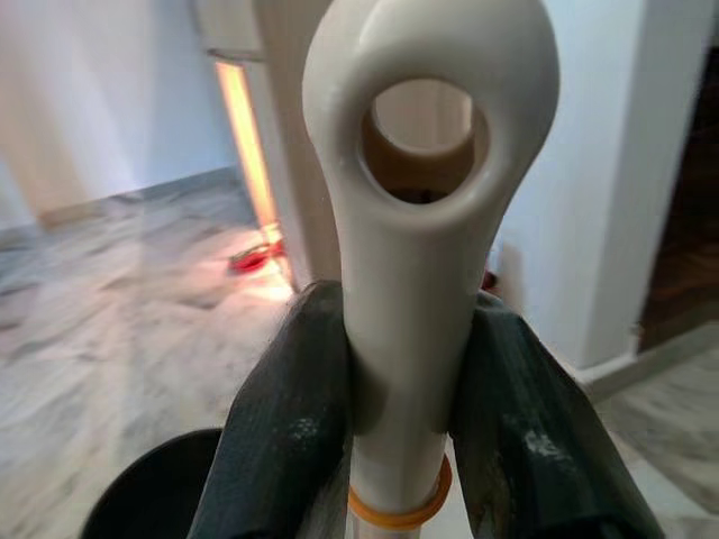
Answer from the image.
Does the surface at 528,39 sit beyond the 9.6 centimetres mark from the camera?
nope
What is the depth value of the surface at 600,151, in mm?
770
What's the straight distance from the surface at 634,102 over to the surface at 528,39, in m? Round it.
0.78
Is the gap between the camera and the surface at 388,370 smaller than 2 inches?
nope
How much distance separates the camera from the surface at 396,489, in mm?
94
